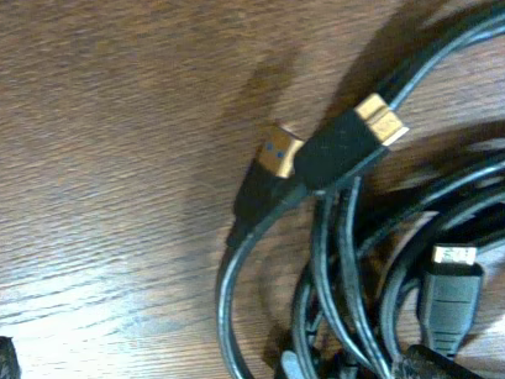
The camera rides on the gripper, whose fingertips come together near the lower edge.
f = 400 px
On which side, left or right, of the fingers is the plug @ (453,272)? right
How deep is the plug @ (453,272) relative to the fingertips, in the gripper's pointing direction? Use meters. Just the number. 0.025
